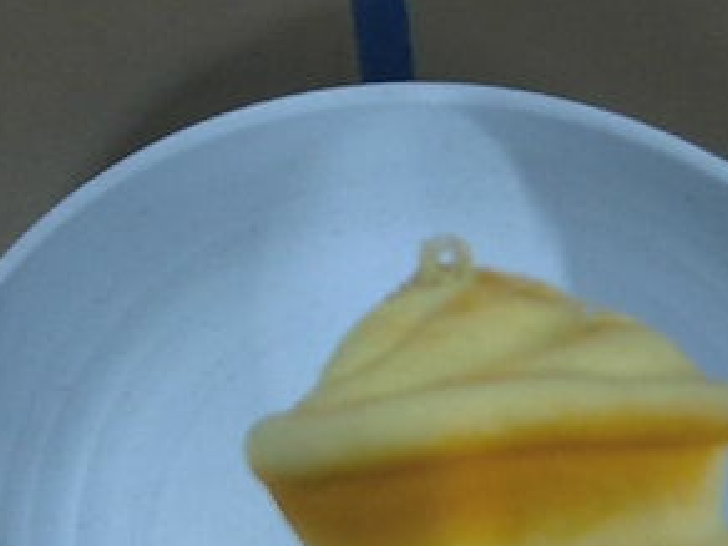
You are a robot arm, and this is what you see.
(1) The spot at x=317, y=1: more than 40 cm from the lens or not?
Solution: no
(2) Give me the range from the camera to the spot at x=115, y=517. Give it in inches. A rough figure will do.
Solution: 9 in
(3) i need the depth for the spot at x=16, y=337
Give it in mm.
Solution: 210 mm
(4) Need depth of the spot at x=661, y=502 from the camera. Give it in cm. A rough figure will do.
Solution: 13 cm
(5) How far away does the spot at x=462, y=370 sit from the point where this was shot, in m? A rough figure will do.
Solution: 0.13 m
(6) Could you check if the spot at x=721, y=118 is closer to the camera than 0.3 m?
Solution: yes
